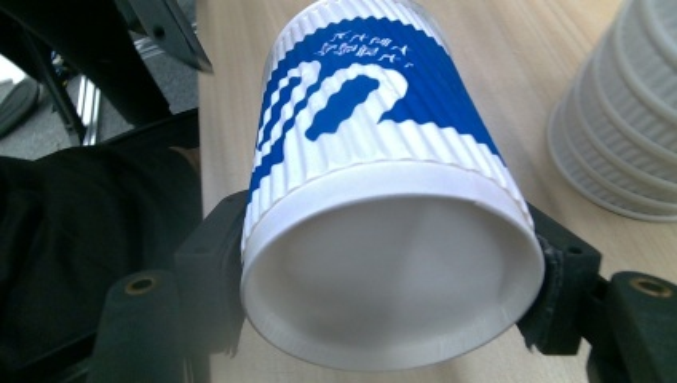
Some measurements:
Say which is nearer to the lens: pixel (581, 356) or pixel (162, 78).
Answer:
pixel (581, 356)
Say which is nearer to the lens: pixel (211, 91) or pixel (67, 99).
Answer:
pixel (211, 91)
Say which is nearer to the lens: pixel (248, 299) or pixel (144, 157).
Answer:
pixel (248, 299)
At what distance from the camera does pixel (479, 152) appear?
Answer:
~6.3 centimeters
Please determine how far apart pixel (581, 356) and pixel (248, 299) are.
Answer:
~12.9 centimeters
